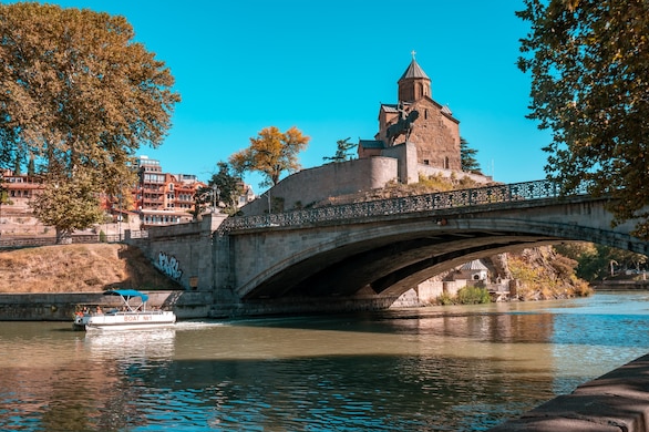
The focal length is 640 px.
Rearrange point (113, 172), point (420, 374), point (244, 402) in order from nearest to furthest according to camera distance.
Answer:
point (244, 402) → point (420, 374) → point (113, 172)

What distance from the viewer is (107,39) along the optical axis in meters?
43.2

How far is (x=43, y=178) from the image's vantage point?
4222 cm

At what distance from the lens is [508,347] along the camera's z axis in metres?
22.8

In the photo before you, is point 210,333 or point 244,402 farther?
point 210,333

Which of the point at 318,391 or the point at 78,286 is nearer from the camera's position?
the point at 318,391

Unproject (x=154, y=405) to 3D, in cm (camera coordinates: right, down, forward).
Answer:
(-347, 388, 1305)

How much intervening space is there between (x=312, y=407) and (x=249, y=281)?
25607 millimetres

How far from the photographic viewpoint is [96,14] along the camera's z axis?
43.9 metres

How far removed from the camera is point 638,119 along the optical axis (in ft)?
36.5

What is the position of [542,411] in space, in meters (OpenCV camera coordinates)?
(1.47, 1.32, 4.31)

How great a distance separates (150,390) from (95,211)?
29.9 metres

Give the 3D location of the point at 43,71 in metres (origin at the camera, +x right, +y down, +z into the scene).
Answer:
(-17.61, -9.07, 40.15)

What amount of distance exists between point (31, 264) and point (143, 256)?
694 cm

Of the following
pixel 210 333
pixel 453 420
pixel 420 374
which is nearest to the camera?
pixel 453 420

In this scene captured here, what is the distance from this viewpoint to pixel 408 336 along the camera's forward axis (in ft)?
90.5

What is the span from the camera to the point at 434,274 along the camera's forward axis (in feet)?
156

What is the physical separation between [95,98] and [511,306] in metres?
34.2

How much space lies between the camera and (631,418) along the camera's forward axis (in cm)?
393

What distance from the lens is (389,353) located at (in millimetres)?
21474

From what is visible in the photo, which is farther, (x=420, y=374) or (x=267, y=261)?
(x=267, y=261)

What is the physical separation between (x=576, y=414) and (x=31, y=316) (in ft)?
118

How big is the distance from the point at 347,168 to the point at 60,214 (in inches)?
1107
